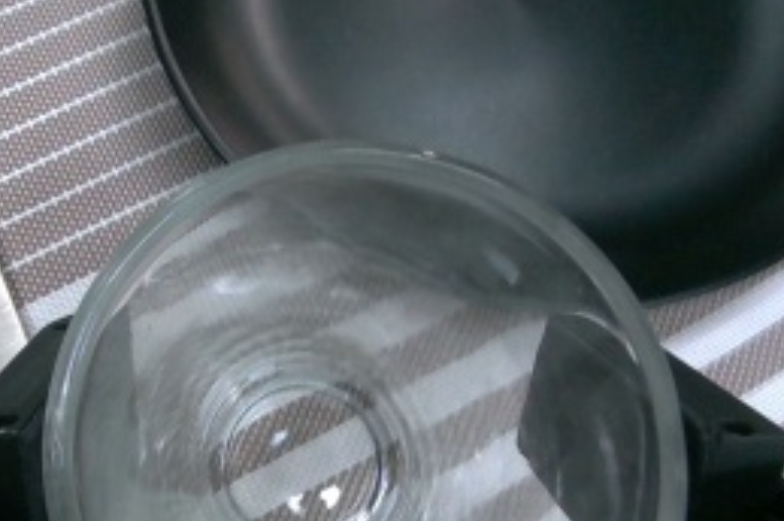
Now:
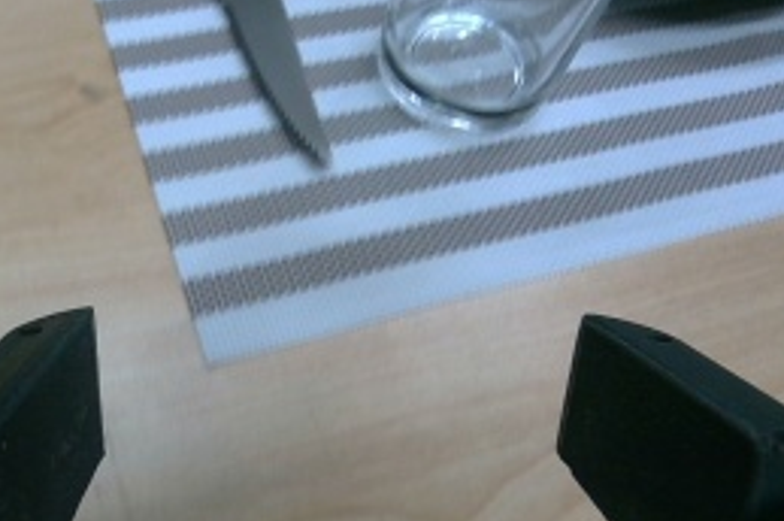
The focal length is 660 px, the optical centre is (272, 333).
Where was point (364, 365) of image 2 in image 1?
out of view
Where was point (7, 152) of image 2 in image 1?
out of view
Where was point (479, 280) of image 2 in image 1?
out of view
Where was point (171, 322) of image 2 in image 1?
out of view
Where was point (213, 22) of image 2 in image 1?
out of view
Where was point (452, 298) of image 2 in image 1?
out of view
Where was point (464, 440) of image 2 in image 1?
out of view
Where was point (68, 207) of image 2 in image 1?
out of view
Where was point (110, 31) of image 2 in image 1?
out of view
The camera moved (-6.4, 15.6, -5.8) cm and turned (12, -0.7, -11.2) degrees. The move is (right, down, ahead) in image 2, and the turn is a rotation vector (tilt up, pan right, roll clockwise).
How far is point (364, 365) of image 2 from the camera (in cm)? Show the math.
Match in image 1: out of view, so can't triangulate
Estimated depth ~ 17.5 cm
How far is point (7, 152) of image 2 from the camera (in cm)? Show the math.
Match in image 1: out of view, so can't triangulate
Estimated depth ~ 19.5 cm
